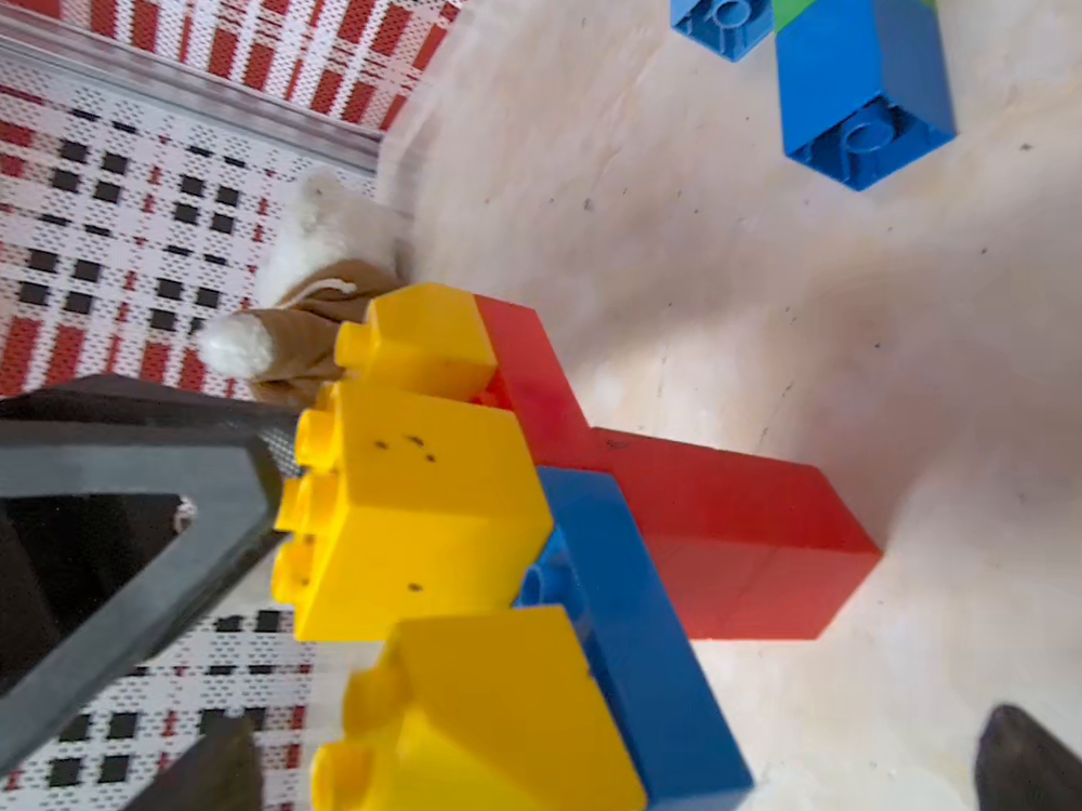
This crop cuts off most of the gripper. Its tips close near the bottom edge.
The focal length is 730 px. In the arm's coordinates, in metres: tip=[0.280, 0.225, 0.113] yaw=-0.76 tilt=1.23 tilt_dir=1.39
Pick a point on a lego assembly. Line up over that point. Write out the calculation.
Lego assembly: at (602, 602)
Going straight down, the gripper lands at: (607, 766)
Gap right in the picture ≈ -0.018 m
Gap up in the picture ≈ 0.022 m
Picture right, in the arm's axes = (cos(yaw), sin(yaw)) = (cos(-0.76), sin(-0.76)) = (0.725, -0.689)
Picture up, in the arm's axes = (-sin(yaw), cos(yaw)) = (0.689, 0.725)
Move = gap right × picture right + gap up × picture up = -0.018 × (0.725, -0.689) + 0.022 × (0.689, 0.725) = (0.002, 0.028) m
New position = tip + move = (0.280, 0.225) + (0.002, 0.028) = (0.282, 0.253) m
Length of the move = √(0.002² + 0.028²) = 0.028 m
Lined up to begin with (within 0.02 m)? 0.028 ≥ 0.02, so no
